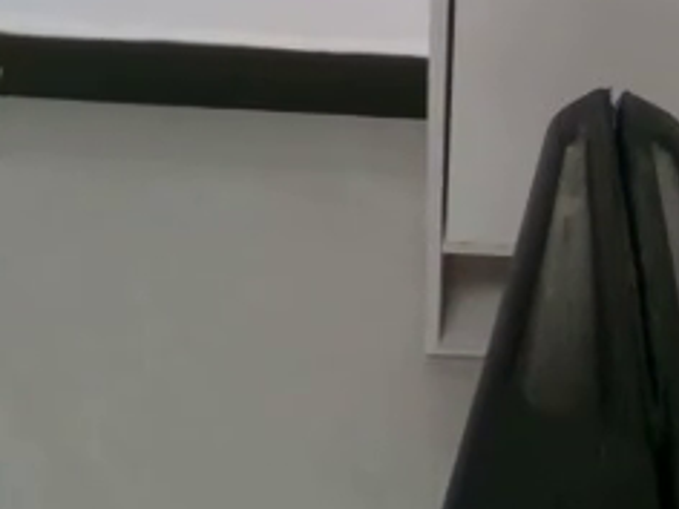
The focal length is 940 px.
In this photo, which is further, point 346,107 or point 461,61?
point 346,107

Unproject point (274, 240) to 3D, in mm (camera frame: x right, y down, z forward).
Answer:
(-41, -11, 657)

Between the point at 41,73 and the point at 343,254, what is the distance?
25.9cm

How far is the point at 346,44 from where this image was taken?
0.668m

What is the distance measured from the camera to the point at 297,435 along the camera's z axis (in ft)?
1.906

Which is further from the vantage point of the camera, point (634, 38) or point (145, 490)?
point (145, 490)

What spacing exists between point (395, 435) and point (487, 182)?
7.16 inches

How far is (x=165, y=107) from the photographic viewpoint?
0.727 meters

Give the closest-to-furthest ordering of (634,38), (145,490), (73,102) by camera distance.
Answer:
(634,38)
(145,490)
(73,102)

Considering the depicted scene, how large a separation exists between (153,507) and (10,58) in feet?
1.117

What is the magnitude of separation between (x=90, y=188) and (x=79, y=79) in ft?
0.281

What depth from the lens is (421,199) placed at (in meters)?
0.666

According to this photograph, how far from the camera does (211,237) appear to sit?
2.173ft

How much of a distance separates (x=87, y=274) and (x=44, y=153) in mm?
111

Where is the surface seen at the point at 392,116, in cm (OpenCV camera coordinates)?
(4.0, -10.5, 70.2)

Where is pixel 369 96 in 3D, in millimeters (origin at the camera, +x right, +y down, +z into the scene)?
(23, -118, 692)

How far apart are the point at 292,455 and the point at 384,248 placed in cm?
15.3

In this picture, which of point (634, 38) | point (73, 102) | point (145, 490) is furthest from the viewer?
point (73, 102)

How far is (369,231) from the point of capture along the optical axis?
65.4cm

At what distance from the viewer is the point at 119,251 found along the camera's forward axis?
2.173ft

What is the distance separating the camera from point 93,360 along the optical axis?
0.619 meters

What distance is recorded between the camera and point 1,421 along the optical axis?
60.1cm

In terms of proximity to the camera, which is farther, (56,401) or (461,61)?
(56,401)
